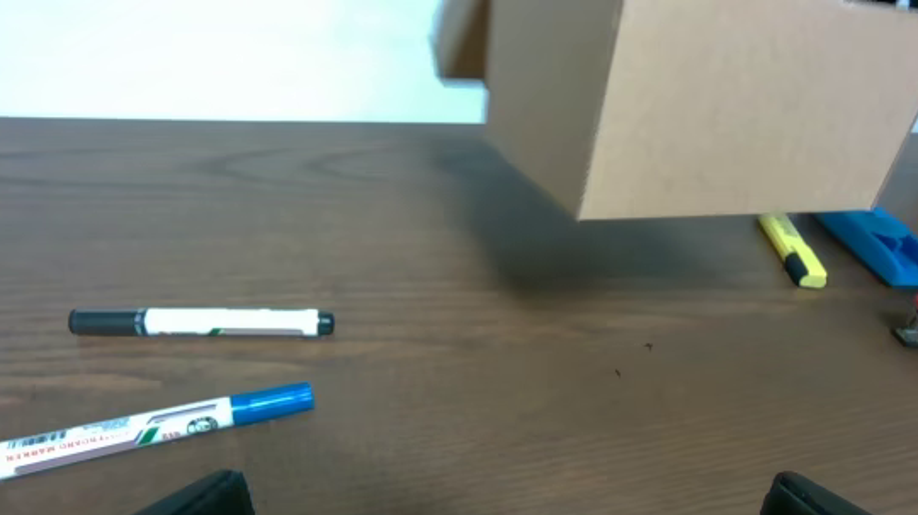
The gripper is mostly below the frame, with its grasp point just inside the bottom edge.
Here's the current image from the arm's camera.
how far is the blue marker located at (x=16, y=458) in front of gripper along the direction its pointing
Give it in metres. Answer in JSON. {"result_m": 0.111}
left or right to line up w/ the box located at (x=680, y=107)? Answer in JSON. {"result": "right"}
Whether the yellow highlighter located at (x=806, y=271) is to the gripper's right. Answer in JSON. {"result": true}
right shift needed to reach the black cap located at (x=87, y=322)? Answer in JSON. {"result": false}
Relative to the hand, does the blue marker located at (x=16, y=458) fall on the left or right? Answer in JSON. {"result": "left"}
